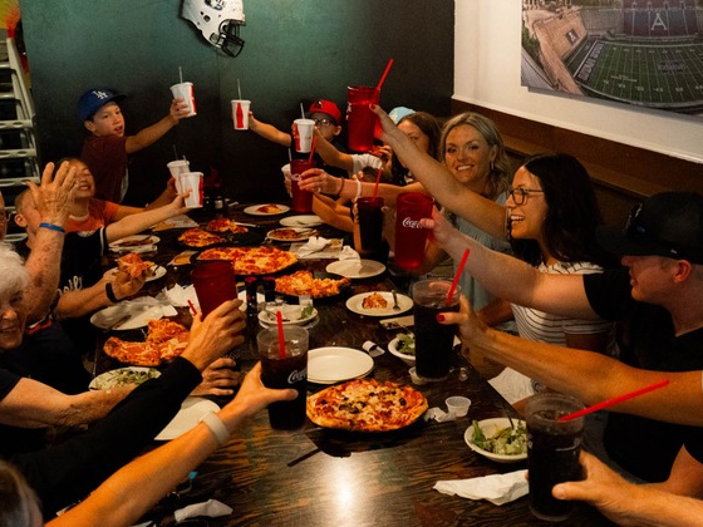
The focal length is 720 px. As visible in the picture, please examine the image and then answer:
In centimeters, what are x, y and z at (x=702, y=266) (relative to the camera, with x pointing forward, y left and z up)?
(196, -98, -1)

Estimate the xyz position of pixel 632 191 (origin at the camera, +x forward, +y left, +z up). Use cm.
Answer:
(363, -144, 37)

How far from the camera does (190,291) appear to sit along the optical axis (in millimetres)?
3124

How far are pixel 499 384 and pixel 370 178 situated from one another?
7.00 ft

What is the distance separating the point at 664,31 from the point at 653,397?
222cm

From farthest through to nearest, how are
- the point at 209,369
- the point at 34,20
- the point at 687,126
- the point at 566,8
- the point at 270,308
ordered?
the point at 34,20
the point at 566,8
the point at 687,126
the point at 270,308
the point at 209,369

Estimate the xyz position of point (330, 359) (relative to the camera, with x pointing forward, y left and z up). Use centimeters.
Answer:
(240, 7, -32)

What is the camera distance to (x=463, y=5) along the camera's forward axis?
582cm

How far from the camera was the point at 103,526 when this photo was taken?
150 centimetres

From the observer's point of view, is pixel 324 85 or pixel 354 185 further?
pixel 324 85

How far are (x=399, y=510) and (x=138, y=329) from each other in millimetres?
1525

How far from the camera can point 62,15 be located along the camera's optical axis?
17.5 ft

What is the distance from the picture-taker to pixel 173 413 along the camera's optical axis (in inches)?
70.7

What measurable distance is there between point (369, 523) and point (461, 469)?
31 cm

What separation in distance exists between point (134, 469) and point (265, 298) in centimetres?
140

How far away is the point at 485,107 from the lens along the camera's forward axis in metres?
5.52

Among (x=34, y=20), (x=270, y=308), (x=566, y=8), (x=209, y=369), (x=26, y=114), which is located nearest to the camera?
(x=209, y=369)

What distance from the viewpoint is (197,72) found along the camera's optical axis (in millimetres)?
5704

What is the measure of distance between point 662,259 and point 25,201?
2.62 metres

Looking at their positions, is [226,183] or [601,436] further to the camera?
[226,183]

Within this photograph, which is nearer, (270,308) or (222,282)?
(222,282)

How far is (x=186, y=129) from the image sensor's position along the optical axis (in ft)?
19.0

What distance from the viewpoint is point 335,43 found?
5880 mm
